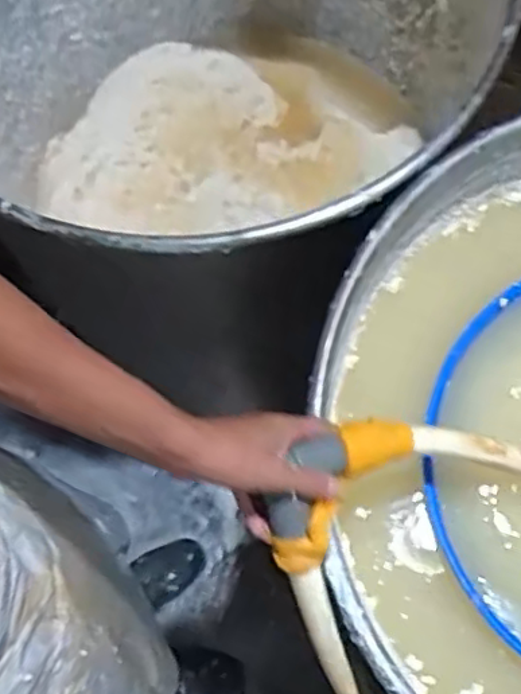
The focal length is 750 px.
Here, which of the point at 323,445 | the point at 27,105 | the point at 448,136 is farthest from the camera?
the point at 27,105

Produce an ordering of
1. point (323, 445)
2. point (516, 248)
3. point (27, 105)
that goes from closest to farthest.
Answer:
point (323, 445) < point (516, 248) < point (27, 105)

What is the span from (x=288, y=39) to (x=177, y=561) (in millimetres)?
1044

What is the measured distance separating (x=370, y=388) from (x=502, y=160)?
1.347ft

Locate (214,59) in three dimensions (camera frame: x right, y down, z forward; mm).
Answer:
(-77, -552, 1596)

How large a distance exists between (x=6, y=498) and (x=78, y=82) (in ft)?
3.46

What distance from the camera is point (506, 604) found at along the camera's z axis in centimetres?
75.7

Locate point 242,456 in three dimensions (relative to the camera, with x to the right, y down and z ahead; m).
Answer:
(-0.012, 0.091, 0.602)

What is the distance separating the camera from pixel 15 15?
1.33 metres

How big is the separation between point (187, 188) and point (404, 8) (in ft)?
1.61

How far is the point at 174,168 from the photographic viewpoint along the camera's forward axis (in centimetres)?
152.6

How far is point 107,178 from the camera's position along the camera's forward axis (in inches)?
58.39

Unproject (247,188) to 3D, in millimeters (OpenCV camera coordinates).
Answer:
(-16, -291, 1508)

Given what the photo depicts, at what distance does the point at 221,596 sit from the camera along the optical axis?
1.43 meters

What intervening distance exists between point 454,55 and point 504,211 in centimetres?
37.2

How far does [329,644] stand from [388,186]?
475mm

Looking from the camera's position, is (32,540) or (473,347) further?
(473,347)

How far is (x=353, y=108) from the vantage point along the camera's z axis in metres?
1.53

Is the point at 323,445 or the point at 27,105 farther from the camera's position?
the point at 27,105

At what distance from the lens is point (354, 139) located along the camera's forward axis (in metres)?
1.50

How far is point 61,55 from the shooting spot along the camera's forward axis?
1.47 meters

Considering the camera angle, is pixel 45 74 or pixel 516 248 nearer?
pixel 516 248

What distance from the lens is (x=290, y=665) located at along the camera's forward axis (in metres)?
1.35
